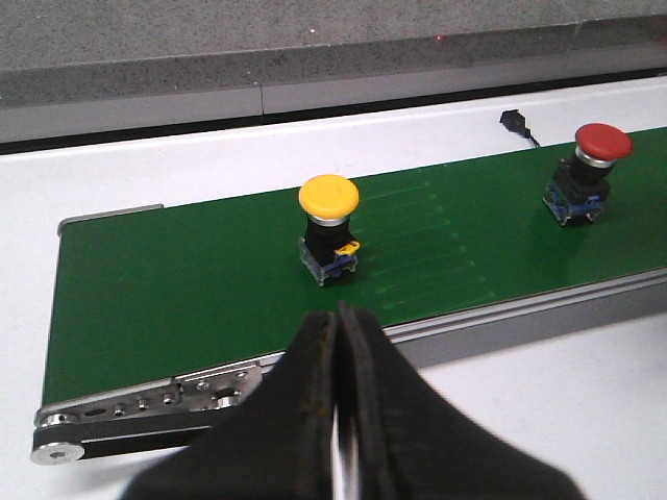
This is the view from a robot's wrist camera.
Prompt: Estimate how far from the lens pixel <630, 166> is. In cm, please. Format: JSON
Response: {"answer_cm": 45.7}

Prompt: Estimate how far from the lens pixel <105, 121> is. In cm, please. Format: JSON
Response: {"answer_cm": 55.6}

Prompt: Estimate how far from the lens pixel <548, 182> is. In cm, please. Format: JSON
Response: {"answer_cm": 43.9}

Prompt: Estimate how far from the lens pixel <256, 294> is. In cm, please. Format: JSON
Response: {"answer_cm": 35.8}

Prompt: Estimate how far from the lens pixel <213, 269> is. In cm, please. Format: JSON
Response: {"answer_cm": 37.1}

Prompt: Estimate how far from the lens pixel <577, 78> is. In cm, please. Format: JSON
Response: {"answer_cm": 67.4}

